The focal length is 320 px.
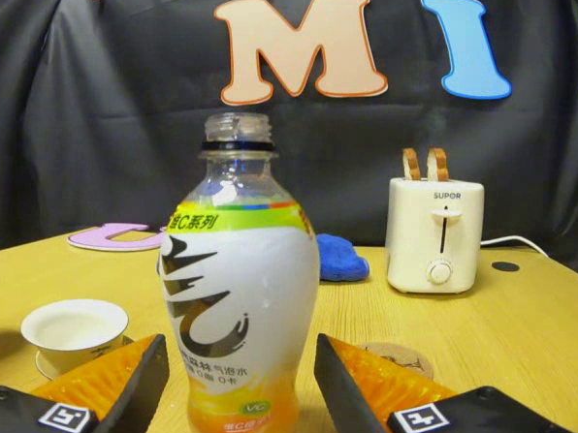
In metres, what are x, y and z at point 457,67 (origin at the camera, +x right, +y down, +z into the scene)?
(0.398, -0.374, 0.556)

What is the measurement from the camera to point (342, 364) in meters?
0.120

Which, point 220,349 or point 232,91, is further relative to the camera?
point 232,91

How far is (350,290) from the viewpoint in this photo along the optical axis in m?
0.446

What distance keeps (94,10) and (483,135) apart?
1.244 metres

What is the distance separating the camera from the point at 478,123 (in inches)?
23.04

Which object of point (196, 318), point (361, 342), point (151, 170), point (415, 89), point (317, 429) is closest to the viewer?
point (196, 318)

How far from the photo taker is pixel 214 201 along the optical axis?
109 millimetres

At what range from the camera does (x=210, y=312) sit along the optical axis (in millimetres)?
102

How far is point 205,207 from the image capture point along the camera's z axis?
4.26 inches

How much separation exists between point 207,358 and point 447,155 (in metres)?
0.672

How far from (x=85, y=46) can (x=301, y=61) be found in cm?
72.9

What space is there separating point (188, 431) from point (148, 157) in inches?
29.41

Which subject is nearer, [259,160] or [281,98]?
[259,160]

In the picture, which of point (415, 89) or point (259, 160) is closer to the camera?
point (259, 160)

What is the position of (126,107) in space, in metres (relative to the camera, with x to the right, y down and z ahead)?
(-0.442, -0.345, 0.724)

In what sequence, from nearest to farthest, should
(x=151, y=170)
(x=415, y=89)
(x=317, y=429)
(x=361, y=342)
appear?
(x=317, y=429) < (x=361, y=342) < (x=415, y=89) < (x=151, y=170)

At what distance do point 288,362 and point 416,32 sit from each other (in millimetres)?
763

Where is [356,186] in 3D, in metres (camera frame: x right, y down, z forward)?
(0.148, -0.073, 0.665)

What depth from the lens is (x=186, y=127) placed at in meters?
0.704

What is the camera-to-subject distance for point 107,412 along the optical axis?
0.069 meters

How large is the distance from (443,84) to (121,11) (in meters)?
0.937

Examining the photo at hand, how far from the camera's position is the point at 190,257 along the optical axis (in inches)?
4.02
